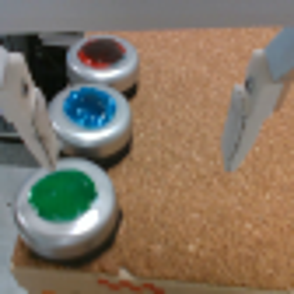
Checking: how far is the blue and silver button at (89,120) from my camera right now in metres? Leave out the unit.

0.29

